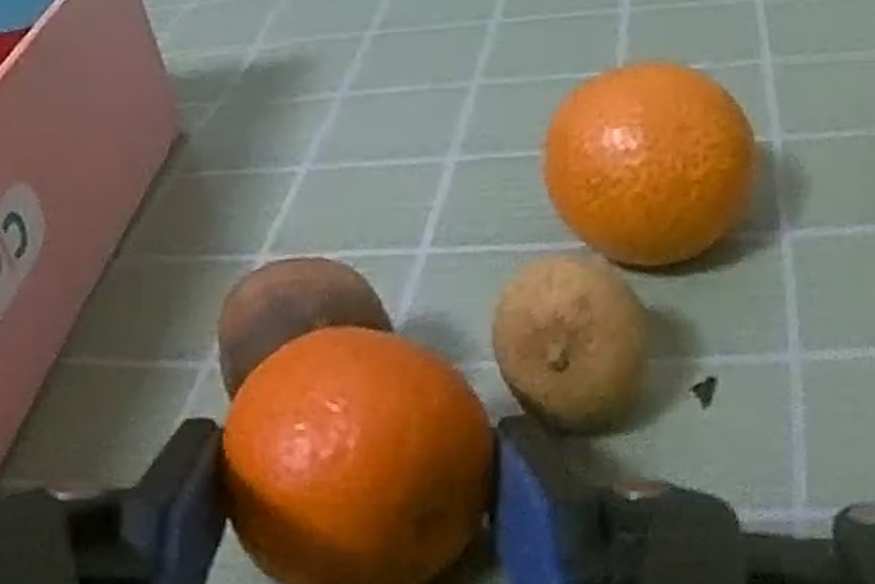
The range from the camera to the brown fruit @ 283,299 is 18 centimeters.
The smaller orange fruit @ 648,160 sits 18 centimeters from the camera.
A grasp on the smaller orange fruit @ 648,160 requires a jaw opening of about 4 centimeters.
